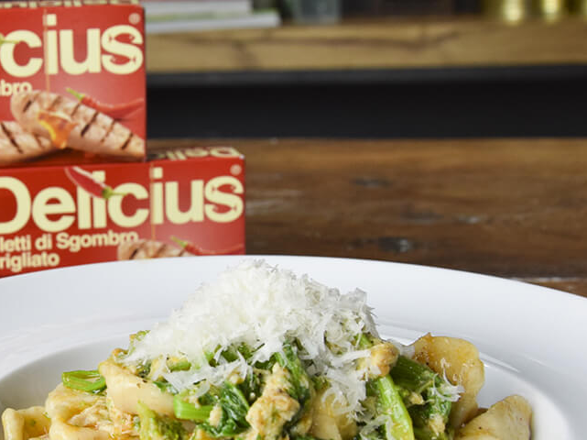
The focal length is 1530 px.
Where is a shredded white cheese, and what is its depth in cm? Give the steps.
Pixel: (263, 327)
Opposite edges: (135, 342), (374, 327)
Apparent size = √((374 − 135)² + (342 − 327)²) = 239 px
True size ≈ 6.8 cm
Depth = focal length × true size / apparent size = 1530 × 6.8 / 239 = 43.5 cm
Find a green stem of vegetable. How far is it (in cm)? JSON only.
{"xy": [394, 420], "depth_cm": 42.3}
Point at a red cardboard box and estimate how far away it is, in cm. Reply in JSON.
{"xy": [112, 211], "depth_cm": 58.8}
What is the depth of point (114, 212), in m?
0.588
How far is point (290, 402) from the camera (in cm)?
40.9
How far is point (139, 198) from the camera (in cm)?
58.7
